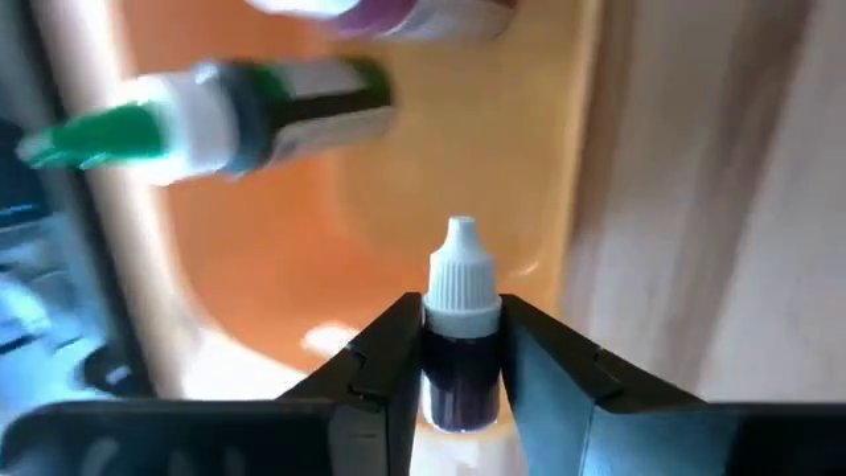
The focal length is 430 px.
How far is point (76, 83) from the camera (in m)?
0.30
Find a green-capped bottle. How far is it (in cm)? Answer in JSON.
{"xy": [225, 114], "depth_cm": 11.5}
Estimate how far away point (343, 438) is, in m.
0.04
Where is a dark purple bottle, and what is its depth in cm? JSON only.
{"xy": [461, 377], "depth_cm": 9.3}
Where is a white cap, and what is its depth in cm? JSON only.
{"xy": [463, 280], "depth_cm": 8.9}
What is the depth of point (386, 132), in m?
0.19
